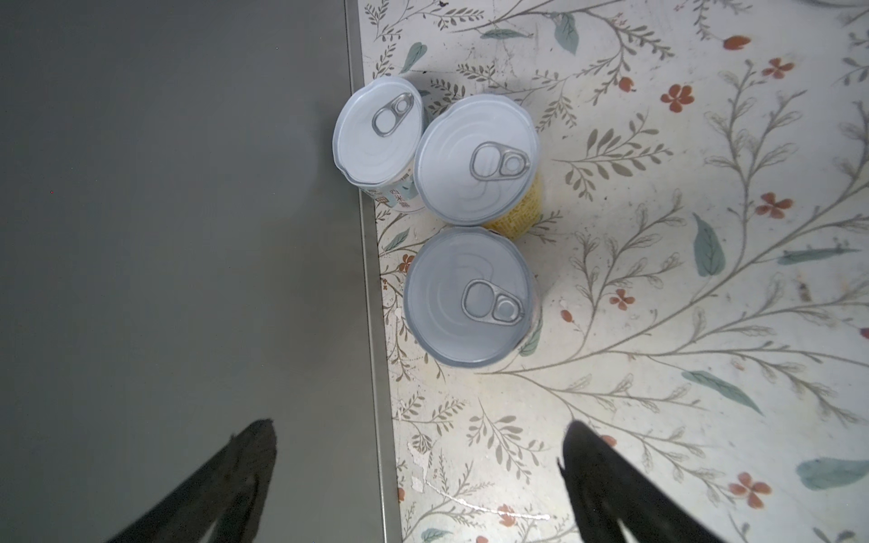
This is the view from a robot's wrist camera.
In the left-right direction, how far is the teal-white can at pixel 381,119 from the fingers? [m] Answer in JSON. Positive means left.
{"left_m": 0.023}

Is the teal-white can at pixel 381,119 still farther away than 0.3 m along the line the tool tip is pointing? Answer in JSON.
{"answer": false}

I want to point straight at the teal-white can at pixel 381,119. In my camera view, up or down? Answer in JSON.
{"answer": "up"}

